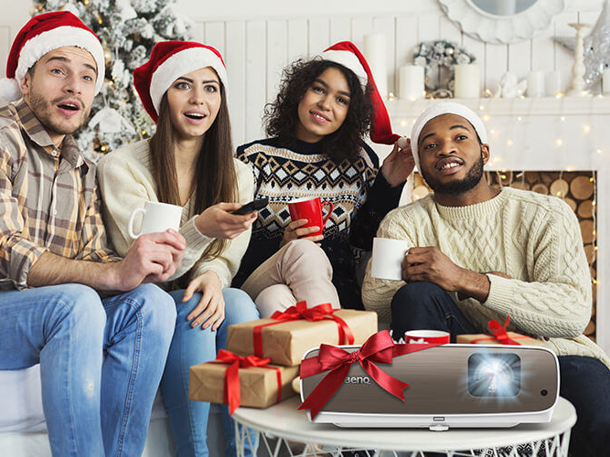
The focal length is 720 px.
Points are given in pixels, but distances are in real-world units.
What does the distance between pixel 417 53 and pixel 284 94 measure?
178 centimetres

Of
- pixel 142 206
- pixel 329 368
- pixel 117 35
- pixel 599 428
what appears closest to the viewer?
pixel 329 368

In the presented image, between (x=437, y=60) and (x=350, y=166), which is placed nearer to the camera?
(x=350, y=166)

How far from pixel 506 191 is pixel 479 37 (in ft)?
7.56

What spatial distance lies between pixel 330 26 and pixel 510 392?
3376mm

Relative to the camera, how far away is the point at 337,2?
411 centimetres

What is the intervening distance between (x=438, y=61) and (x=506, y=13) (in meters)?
0.44

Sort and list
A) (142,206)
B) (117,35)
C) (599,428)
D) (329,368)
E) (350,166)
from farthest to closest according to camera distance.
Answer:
1. (117,35)
2. (350,166)
3. (142,206)
4. (599,428)
5. (329,368)

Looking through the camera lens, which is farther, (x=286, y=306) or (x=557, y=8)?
(x=557, y=8)

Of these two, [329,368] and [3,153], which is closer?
[329,368]

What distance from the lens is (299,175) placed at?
7.20 ft

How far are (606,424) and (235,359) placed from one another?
0.76 meters

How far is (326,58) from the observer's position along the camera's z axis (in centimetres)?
228

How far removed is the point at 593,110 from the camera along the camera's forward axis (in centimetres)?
371

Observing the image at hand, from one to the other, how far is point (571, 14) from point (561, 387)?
2.94 meters

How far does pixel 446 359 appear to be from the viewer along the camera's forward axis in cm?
103

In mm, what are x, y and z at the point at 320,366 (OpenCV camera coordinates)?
(23, 206, 1065)

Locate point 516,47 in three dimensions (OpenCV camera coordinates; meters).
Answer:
(1.15, -0.99, 3.97)

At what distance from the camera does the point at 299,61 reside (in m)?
2.40

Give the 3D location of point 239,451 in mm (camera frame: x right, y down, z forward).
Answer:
(-106, 358, 1146)

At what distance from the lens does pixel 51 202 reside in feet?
5.30

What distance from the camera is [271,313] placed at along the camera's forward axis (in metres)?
1.76

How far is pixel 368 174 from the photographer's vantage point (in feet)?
7.46
